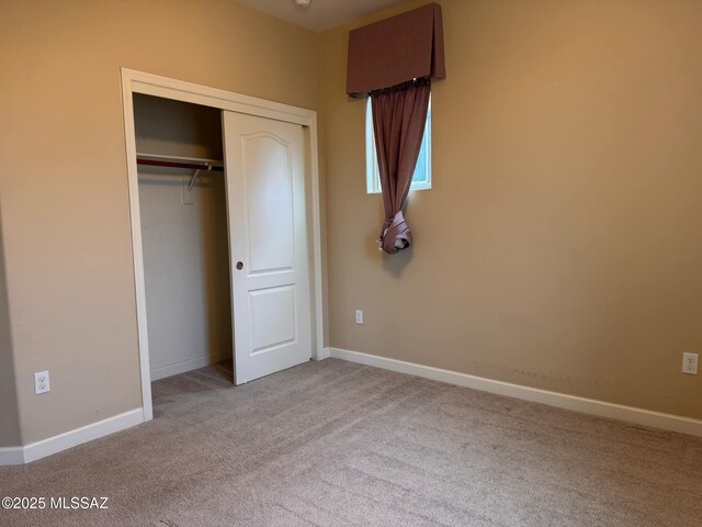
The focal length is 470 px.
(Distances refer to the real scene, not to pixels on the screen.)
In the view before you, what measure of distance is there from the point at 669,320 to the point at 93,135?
3369 mm

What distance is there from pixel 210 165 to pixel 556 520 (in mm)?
3276

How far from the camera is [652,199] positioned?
2613 mm

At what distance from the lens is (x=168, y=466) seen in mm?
2387

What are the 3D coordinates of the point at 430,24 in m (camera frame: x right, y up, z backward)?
(0.55, 1.64, -3.24)

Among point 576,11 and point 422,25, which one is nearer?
point 576,11

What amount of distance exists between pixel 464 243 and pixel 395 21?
1680 mm

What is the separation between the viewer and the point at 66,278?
2.56m

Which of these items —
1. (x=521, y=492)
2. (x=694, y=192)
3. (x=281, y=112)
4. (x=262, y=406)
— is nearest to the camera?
(x=521, y=492)

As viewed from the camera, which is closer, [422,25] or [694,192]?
[694,192]

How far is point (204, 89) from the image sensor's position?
10.4 ft

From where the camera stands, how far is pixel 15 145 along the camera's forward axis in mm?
2361

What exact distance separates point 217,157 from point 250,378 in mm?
1892

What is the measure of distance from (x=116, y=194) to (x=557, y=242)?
2.67 metres

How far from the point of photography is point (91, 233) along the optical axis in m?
2.65

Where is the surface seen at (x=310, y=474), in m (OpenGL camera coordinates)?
(-0.19, -1.02, -2.28)

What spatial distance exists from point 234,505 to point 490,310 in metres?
2.05

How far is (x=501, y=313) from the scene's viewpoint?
3.22m

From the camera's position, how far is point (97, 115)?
2.65m

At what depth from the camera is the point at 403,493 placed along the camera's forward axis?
82.7 inches

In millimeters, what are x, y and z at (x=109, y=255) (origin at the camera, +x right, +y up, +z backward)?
(-1401, 48, -2732)

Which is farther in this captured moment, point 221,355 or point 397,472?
point 221,355

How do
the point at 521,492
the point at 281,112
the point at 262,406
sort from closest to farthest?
the point at 521,492, the point at 262,406, the point at 281,112
